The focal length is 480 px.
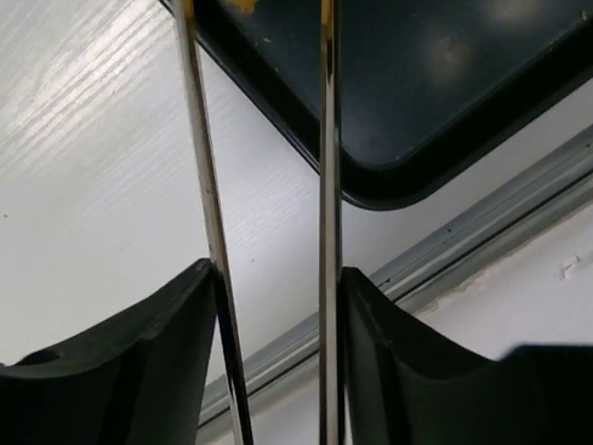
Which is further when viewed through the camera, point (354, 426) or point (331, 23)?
point (331, 23)

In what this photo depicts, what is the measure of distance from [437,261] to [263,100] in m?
0.162

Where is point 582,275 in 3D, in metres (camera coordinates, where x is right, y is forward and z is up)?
(0.194, 0.321, -0.036)

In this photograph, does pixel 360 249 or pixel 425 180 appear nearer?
pixel 425 180

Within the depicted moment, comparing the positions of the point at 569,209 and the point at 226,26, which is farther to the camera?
the point at 569,209

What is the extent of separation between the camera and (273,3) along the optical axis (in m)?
0.225

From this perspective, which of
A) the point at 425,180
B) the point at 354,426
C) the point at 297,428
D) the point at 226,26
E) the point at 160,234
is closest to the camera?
the point at 354,426

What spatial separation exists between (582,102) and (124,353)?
0.282 m

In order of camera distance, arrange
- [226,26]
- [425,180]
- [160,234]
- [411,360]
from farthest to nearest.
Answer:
[160,234], [425,180], [226,26], [411,360]

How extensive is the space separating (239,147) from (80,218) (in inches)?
4.02

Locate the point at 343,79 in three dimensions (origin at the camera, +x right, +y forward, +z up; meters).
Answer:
(0.024, 0.247, 0.074)

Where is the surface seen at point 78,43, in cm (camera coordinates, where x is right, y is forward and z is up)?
(-10.5, 22.7, 8.6)

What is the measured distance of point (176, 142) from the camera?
0.842 feet

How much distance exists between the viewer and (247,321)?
1.062 feet

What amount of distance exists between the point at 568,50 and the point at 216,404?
12.84 inches

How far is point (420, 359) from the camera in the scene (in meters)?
0.074

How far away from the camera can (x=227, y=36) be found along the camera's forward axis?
22.1 cm

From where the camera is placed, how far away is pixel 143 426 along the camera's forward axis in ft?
0.274

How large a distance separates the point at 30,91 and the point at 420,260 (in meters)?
0.244

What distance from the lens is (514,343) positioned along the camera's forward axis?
1.141 feet

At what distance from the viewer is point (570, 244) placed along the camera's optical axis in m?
0.307

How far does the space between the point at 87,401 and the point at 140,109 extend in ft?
0.684

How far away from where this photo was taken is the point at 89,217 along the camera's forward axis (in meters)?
0.274
